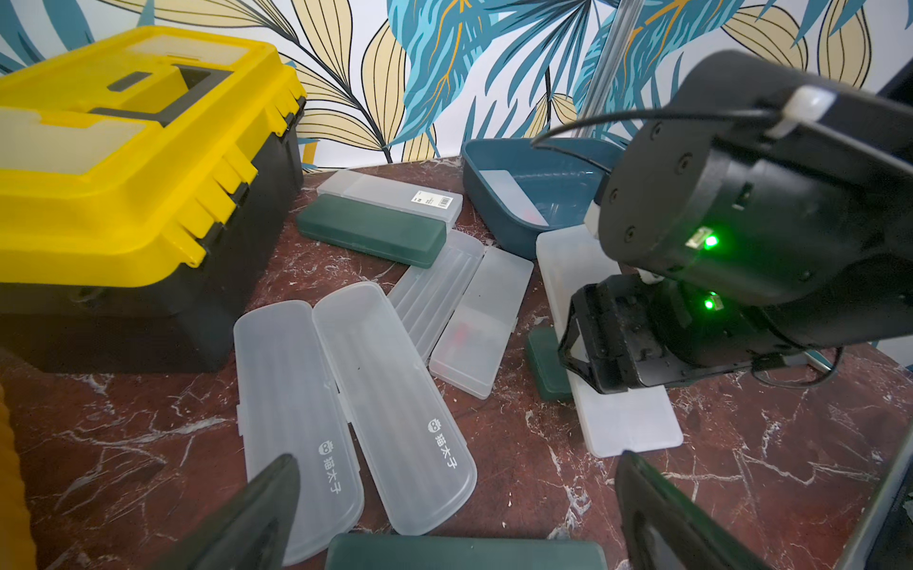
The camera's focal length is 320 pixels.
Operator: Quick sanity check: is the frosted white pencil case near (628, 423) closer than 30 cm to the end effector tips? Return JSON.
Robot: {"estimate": true}
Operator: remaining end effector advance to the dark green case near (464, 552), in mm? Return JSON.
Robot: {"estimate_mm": 58}
